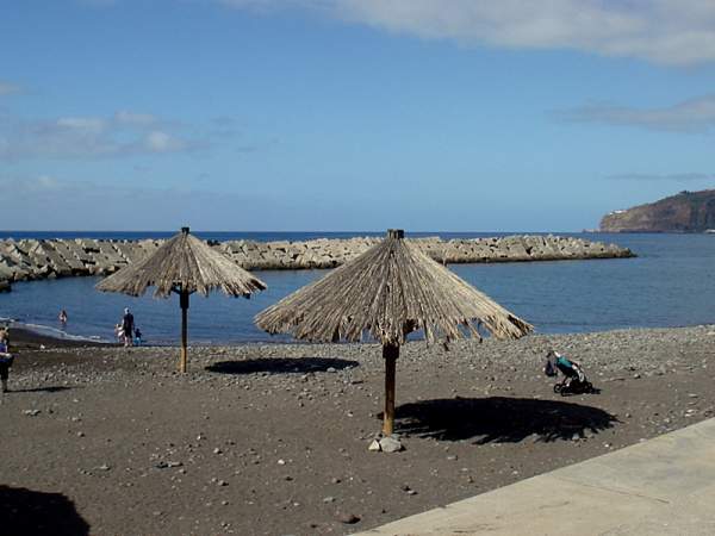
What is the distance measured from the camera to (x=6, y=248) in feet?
182

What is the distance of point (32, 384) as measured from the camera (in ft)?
48.3

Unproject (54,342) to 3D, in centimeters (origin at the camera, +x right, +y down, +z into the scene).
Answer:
(-874, 215, 2461)

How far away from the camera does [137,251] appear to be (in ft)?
195

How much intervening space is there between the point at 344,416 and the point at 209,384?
3879mm

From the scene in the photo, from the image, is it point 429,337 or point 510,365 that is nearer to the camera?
point 429,337

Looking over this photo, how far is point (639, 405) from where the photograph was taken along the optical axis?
12281 mm

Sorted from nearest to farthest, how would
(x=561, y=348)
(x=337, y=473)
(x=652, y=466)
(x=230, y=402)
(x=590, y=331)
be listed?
1. (x=652, y=466)
2. (x=337, y=473)
3. (x=230, y=402)
4. (x=561, y=348)
5. (x=590, y=331)

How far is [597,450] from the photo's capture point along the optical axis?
9.80m

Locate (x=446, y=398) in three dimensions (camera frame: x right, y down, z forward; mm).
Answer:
(1369, 2012, 13172)

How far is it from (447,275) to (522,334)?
116 centimetres

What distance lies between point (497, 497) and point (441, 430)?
13.8ft

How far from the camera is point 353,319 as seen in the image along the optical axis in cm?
1000

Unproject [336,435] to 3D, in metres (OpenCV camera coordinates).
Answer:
(-0.26, 2.11, 10.77)

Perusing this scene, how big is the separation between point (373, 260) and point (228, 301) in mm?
29441

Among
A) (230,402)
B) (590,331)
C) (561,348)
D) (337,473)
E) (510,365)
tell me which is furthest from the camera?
(590,331)

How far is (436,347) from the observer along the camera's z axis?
20078mm

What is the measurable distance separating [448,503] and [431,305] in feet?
8.89

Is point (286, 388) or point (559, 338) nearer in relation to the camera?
point (286, 388)

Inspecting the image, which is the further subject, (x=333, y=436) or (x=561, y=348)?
(x=561, y=348)

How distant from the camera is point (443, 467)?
9.30m

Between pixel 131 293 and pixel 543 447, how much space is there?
905 centimetres

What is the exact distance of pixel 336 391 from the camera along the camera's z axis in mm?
13781
